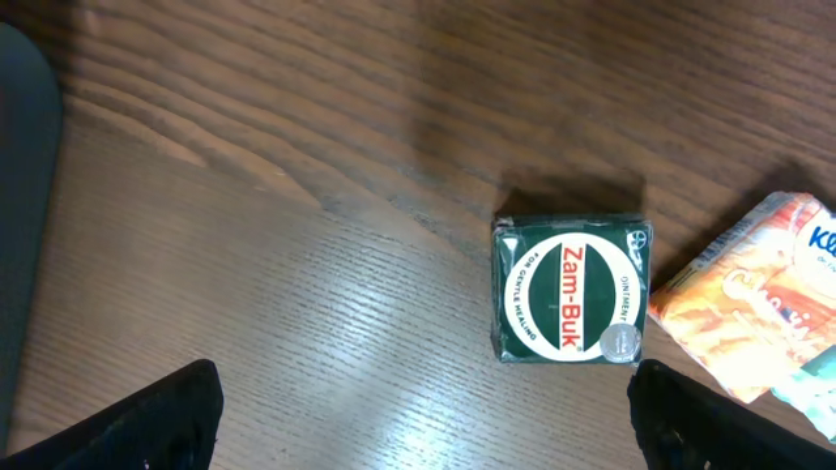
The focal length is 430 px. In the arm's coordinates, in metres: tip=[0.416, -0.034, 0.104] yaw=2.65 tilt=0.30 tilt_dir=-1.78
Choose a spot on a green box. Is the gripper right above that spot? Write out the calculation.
Green box: at (571, 287)
Spot straight below the gripper: (439, 267)
Offset right in the image ≈ 0.055 m
Offset up in the image ≈ 0.000 m
Image right, in the arm's axes = (cos(yaw), sin(yaw)) = (cos(2.65), sin(2.65)) = (-0.882, 0.472)
Image up, in the arm's axes = (-sin(yaw), cos(yaw)) = (-0.472, -0.882)
Move = offset right · image right + offset up · image up = 0.055 · (-0.882, 0.472) + 0.000 · (-0.472, -0.882) = (-0.049, 0.026) m
Goal = tip + move = (0.416, -0.034) + (-0.049, 0.026) = (0.367, -0.008) m
Distance to move = √((-0.049)² + 0.026²) = 0.055 m
Lined up (within 0.02 m)? 0.055 ≥ 0.02, so no
